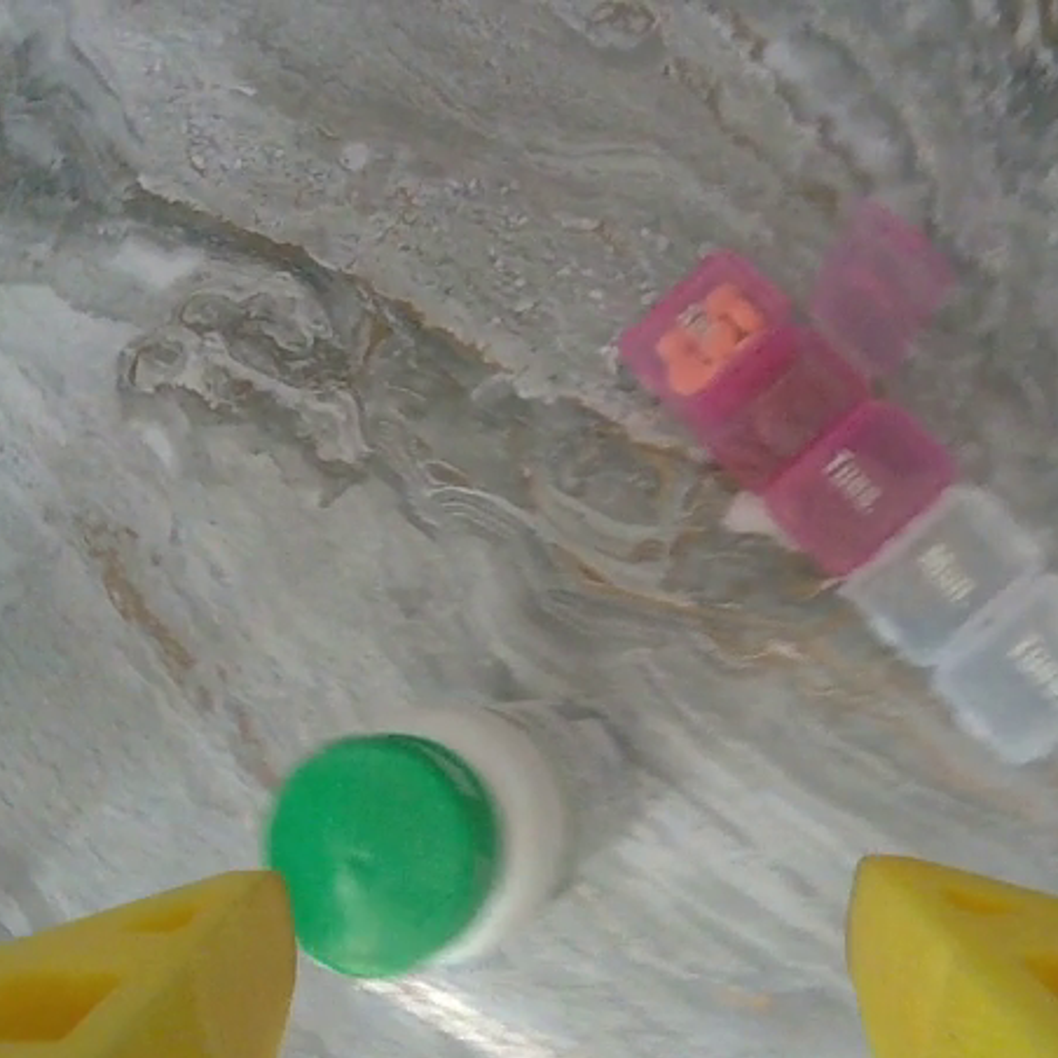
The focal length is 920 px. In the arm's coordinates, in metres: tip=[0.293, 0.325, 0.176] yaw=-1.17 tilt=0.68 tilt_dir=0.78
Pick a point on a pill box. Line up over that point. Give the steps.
Pill box: at (862, 481)
Where the gripper would land: (742, 798)
Offset right in the image ≈ 0.036 m
Offset up in the image ≈ 0.076 m
Image right, in the arm's axes = (cos(yaw), sin(yaw)) = (cos(-1.17), sin(-1.17)) = (0.390, -0.921)
Image up, in the arm's axes = (-sin(yaw), cos(yaw)) = (0.921, 0.390)
Move = offset right * image right + offset up * image up = 0.036 * (0.390, -0.921) + 0.076 * (0.921, 0.390) = (0.084, -0.004) m
Target = tip + move = (0.293, 0.325) + (0.084, -0.004) = (0.377, 0.321) m
Distance to move = sqrt(0.084^2 + (-0.004)^2) = 0.084 m
Lined up before moving (within 0.02 m)? 0.084 >= 0.02, so no
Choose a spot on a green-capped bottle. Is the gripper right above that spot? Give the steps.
Green-capped bottle: at (394, 850)
Where the gripper would land: (742, 798)
Offset right in the image ≈ -0.045 m
Offset up in the image ≈ -0.001 m
Image right, in the arm's axes = (cos(yaw), sin(yaw)) = (cos(-1.17), sin(-1.17)) = (0.390, -0.921)
Image up, in the arm's axes = (-sin(yaw), cos(yaw)) = (0.921, 0.390)
Move = offset right * image right + offset up * image up = -0.045 * (0.390, -0.921) + (-0.001) * (0.921, 0.390) = (-0.018, 0.041) m
Target = tip + move = (0.293, 0.325) + (-0.018, 0.041) = (0.275, 0.366) m
Distance to move = sqrt((-0.018)^2 + 0.041^2) = 0.045 m
Lined up (within 0.02 m)? 0.045 >= 0.02, so no
